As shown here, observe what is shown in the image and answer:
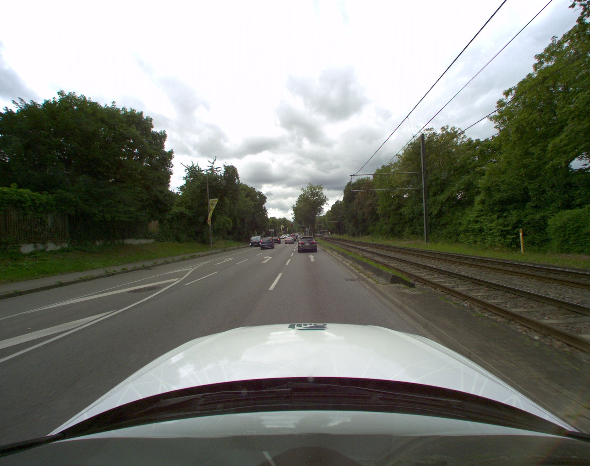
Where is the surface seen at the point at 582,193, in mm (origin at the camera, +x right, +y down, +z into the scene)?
(14256, -1930, 11111)

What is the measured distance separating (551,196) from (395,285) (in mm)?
13111

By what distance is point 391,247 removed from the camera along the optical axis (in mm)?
25163

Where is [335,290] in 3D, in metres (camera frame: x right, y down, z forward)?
(1.13, 1.57, 6.44)

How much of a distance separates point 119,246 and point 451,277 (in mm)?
23858

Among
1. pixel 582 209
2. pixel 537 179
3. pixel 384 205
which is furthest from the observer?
pixel 384 205

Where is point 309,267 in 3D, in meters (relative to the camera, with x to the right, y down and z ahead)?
(0.72, 1.65, 11.29)

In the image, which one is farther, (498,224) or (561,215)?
(498,224)

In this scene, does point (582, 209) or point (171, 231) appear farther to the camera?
point (171, 231)

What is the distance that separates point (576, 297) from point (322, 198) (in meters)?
62.4

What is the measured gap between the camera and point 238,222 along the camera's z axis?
49609 millimetres

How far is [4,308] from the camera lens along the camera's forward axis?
6.56 m

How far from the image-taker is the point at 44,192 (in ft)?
50.7

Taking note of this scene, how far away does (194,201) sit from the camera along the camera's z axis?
1350 inches

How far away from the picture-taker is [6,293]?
8213 millimetres

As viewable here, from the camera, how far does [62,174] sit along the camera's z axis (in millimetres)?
15231

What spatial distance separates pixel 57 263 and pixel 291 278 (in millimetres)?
13696

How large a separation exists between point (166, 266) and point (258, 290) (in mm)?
11623

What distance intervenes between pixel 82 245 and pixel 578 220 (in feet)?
93.0

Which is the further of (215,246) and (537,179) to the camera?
(215,246)

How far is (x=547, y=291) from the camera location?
5.66 m

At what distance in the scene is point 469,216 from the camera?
1836 cm

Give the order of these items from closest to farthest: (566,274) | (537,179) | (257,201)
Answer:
(566,274)
(537,179)
(257,201)
